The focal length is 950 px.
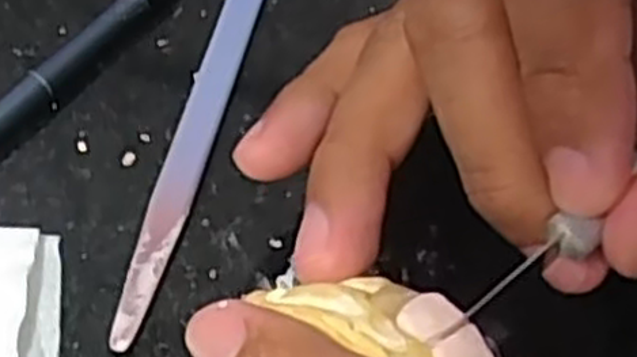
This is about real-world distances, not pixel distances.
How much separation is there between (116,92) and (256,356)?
0.12 meters

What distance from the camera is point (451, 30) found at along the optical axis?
0.523 feet

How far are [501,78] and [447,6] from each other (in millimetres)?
15

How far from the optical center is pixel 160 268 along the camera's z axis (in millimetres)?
211

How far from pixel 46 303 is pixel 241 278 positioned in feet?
0.14

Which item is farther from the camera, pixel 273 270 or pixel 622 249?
pixel 273 270

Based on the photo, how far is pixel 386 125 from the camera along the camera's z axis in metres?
0.17

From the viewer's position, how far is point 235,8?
250 millimetres

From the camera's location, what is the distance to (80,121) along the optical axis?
0.23m

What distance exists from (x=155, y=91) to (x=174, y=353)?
6.8 centimetres

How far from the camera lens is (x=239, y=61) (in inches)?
9.58

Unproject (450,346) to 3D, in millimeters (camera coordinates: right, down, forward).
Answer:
(19, 25, 149)

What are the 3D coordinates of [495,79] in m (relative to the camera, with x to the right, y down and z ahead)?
(0.028, -0.016, 0.159)

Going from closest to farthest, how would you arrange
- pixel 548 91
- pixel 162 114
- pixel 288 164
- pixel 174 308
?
pixel 548 91 → pixel 288 164 → pixel 174 308 → pixel 162 114

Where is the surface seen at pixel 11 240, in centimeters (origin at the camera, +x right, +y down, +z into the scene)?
(-6.7, 1.4, 20.4)

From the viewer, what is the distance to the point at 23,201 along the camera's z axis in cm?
21.8

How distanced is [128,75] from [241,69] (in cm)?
2.9

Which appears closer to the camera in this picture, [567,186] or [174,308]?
[567,186]

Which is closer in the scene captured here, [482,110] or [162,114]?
[482,110]

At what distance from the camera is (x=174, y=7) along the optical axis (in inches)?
9.86

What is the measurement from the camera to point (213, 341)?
14.4cm

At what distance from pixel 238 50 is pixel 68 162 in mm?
53

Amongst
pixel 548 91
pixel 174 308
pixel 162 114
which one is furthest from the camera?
pixel 162 114
